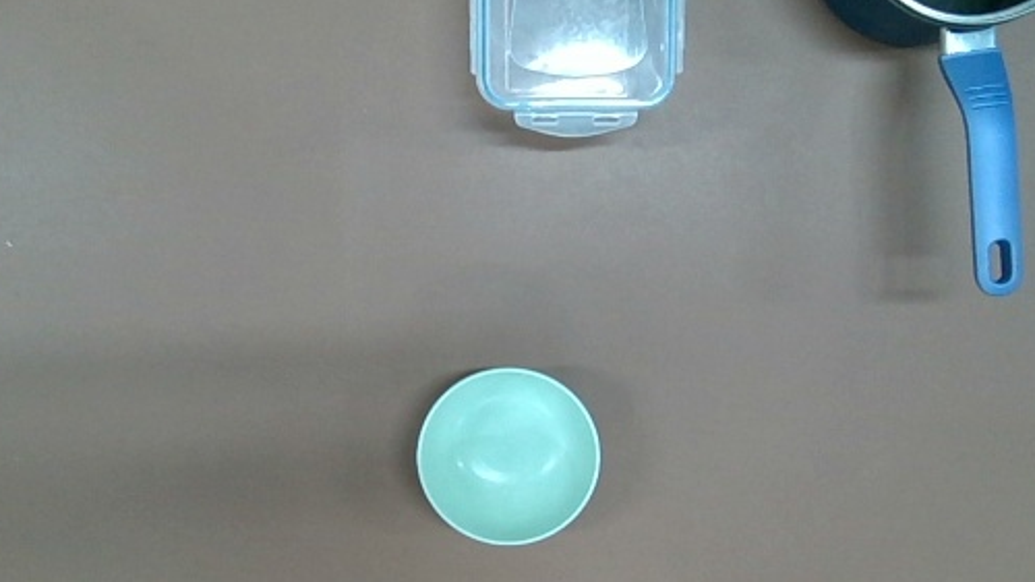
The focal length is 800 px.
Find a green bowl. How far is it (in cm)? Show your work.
Position in the image: (510, 442)
Edges: (417, 457), (599, 457)
Apparent size = 599 - 417 = 182 px
Actual size: about 13.8 cm
Distance from the camera = focal length * actual size / apparent size = 800 * 13.8 / 182 = 60.7 cm
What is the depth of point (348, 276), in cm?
62.2
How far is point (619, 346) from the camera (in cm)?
62.8
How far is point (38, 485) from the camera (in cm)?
64.9
